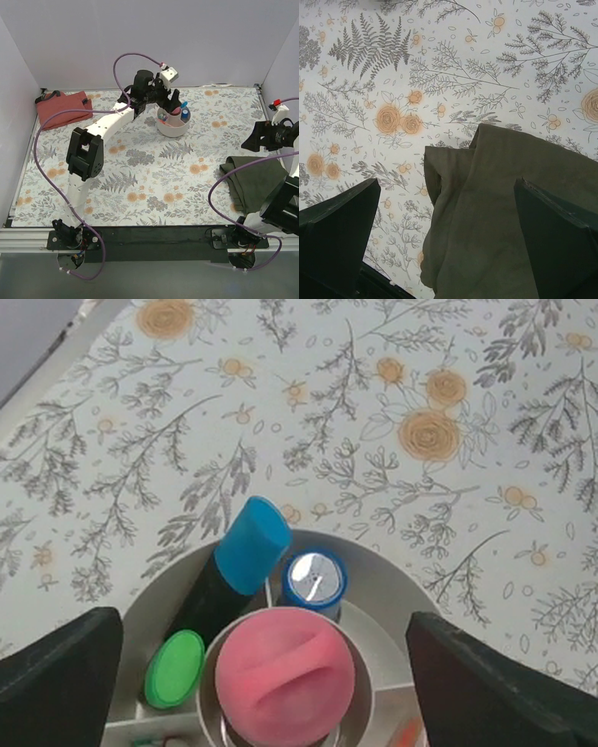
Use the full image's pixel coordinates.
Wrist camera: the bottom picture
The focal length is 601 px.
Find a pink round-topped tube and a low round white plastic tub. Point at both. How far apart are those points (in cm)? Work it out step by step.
Pink round-topped tube: pixel (277, 674), depth ≈ 17.1 cm
Low round white plastic tub: pixel (380, 599), depth ≈ 28.0 cm
Offset across the image ≈ 5.1 cm
Depth offset = 28.0 - 17.1 = 10.9 cm
Total distance = √(offset across the image² + depth offset²) = √(5.1² + 10.9²) = 12.0 cm
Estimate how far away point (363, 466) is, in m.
0.379
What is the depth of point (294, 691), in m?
0.173
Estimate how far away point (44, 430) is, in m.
0.388
